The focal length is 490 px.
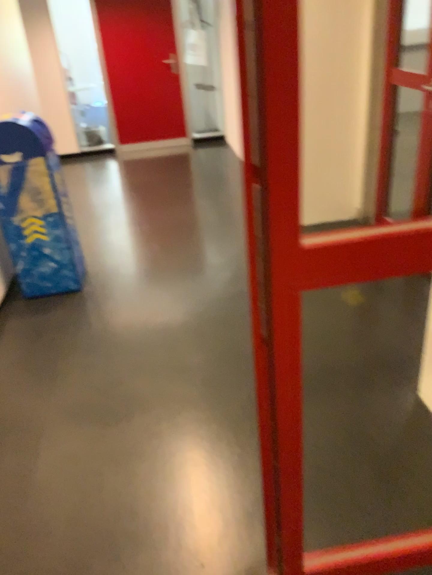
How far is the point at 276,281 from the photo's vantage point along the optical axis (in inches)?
36.7

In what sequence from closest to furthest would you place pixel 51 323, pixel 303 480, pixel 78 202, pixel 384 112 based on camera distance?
pixel 303 480 < pixel 51 323 < pixel 384 112 < pixel 78 202

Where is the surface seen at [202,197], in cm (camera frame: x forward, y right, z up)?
(467, -12, 81)

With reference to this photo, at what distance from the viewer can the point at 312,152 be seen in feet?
11.5

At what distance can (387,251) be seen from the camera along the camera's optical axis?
90cm

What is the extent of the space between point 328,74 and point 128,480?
2867mm

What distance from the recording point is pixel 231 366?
2.33 m

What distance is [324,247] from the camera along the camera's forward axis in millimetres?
904

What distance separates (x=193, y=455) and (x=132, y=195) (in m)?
3.38

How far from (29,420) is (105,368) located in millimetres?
430

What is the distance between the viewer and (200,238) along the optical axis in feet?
12.3

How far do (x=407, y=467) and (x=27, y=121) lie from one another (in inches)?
101

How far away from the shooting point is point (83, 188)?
16.4 feet

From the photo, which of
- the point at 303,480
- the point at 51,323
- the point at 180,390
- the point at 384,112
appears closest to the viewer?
the point at 303,480

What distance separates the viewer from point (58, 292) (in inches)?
123

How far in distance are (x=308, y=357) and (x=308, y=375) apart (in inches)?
5.9

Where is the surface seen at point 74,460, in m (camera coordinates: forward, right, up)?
(1.90, -0.55, -0.70)

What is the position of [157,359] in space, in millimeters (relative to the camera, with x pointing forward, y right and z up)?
(2445, -290, -394)

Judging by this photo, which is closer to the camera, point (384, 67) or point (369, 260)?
point (369, 260)

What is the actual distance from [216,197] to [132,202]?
79cm

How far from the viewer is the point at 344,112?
11.3 feet

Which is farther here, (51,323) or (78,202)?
(78,202)

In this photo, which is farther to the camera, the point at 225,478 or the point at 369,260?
the point at 225,478
